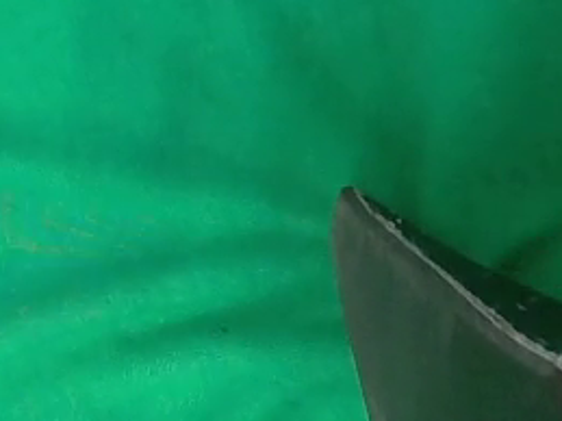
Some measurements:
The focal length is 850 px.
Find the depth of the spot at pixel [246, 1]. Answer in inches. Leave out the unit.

6.1

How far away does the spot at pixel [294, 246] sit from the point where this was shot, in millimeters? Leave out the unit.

166

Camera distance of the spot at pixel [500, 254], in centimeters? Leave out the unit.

14.7

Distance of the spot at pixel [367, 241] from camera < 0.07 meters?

Nope

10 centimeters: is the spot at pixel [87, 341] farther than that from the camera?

Yep

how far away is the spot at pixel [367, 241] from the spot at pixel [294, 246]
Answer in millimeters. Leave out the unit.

31

